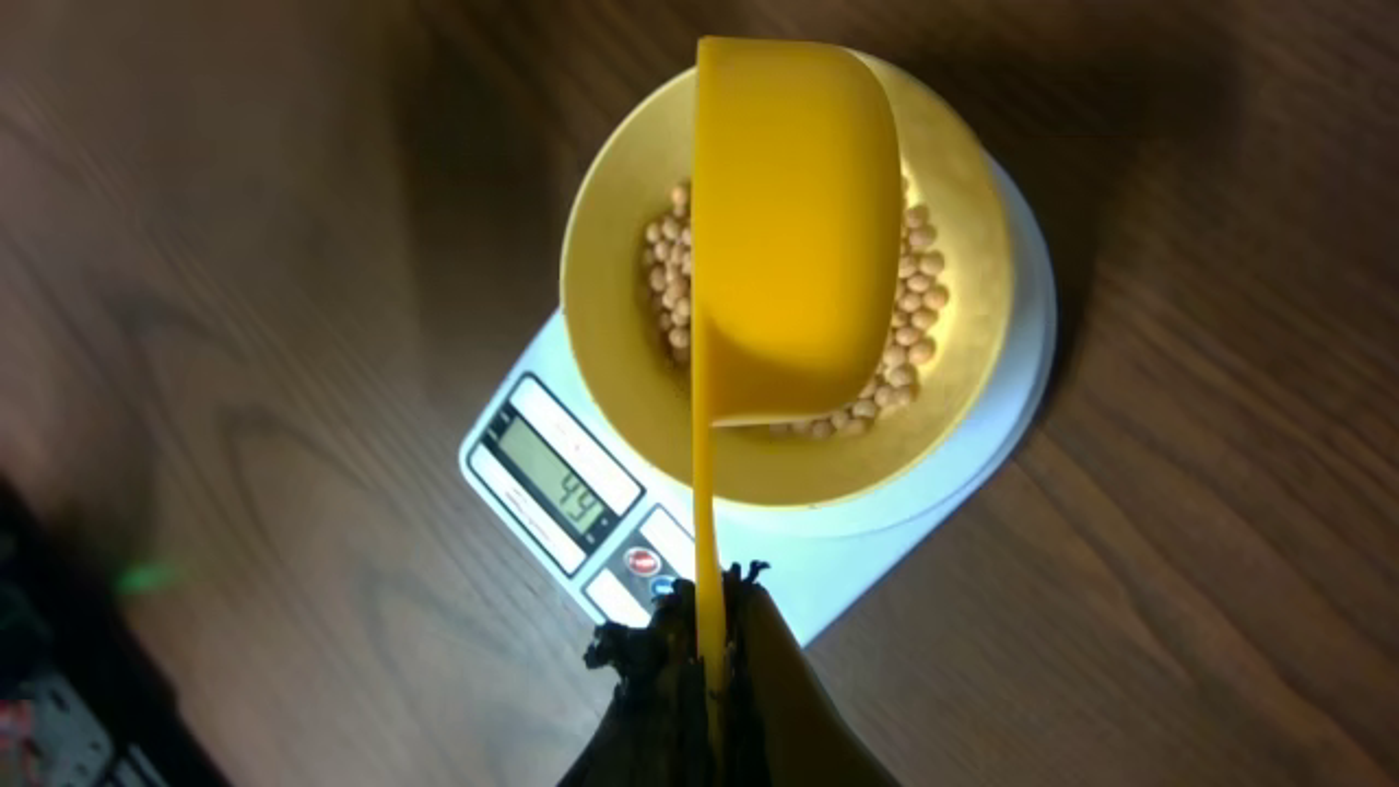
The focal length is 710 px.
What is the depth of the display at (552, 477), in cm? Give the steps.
Physical span ≈ 5.1 cm
Edge pixels: (505, 429), (593, 520)
Span in the image = √((593 - 505)² + (520 - 429)²) = 127 px
Depth = focal length × physical span / span in the image = 710 × 5.1 / 127 = 28.5 cm
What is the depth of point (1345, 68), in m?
0.205
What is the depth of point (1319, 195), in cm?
21.0
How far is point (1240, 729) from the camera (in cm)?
22.7
